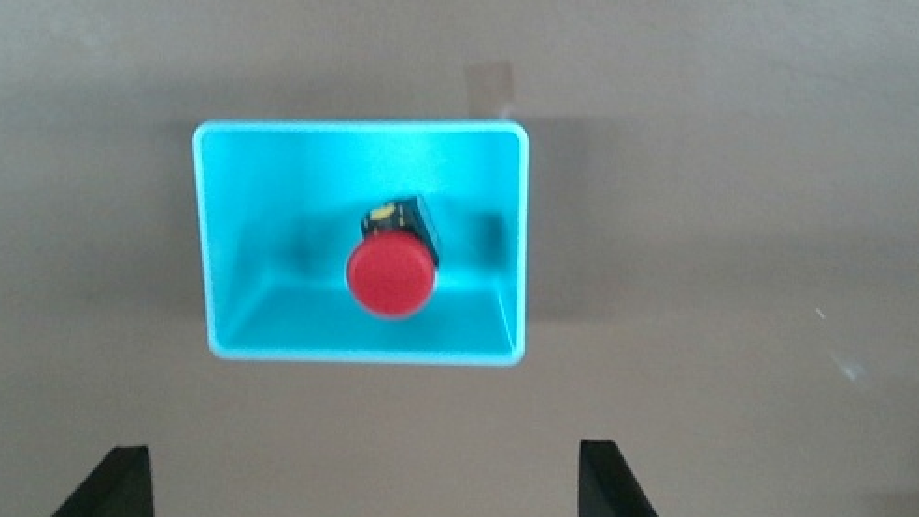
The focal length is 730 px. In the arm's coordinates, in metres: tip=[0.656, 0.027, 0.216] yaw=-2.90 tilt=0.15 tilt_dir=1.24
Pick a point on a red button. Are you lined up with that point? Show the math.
Red button: at (391, 267)
Spot straight below the gripper: (419, 260)
Error right in the picture ≈ -0.011 m
Error up in the picture ≈ -0.003 m
Picture right, in the arm's axes = (cos(yaw), sin(yaw)) = (cos(-2.90), sin(-2.90)) = (-0.971, -0.239)
Picture up, in the arm's axes = (-sin(yaw), cos(yaw)) = (0.239, -0.971)
Move = error right × picture right + error up × picture up = -0.011 × (-0.971, -0.239) + (-0.003) × (0.239, -0.971) = (0.010, 0.006) m
Goal = tip + move = (0.656, 0.027) + (0.010, 0.006) = (0.666, 0.033) m
Distance to move = √(0.010² + 0.006²) = 0.012 m
Lined up (within 0.02 m)? 0.012 < 0.02, so yes
